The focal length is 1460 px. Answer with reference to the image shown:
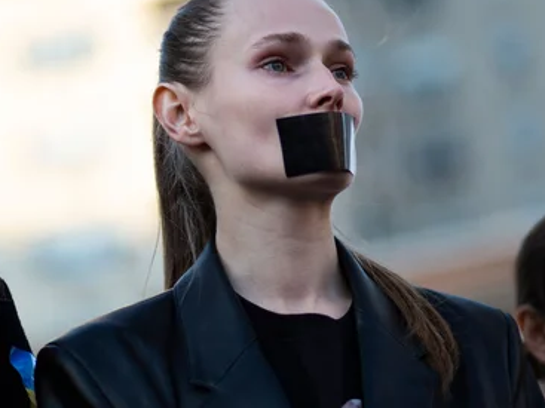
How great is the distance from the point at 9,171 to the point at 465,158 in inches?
525

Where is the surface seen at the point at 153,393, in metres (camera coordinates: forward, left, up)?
(2.91, 0.24, -0.38)

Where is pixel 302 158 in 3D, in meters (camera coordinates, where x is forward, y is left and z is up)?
(3.01, -0.06, 0.09)

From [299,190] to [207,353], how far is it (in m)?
0.39

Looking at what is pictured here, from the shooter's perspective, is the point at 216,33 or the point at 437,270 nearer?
the point at 216,33

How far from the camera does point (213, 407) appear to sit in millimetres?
2892

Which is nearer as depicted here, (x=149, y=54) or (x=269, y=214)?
(x=269, y=214)

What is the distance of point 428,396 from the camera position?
2967 millimetres

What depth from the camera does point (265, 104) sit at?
3076mm

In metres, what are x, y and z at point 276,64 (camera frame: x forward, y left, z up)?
(3.16, -0.01, 0.30)

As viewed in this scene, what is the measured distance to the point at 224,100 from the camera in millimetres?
3150

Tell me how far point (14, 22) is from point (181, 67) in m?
33.7

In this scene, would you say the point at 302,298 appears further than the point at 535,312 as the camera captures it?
No

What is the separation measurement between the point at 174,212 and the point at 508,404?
94cm

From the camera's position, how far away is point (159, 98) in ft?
11.0

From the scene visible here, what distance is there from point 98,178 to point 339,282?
32479mm

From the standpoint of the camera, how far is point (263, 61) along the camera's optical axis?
10.4 ft

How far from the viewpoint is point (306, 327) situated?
3066mm

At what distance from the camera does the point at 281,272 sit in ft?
10.3

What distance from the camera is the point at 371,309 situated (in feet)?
10.2

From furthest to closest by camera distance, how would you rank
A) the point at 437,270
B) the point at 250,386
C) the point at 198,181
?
the point at 437,270, the point at 198,181, the point at 250,386

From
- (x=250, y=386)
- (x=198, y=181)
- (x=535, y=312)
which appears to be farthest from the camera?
(x=535, y=312)

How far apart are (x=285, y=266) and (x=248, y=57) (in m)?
0.46
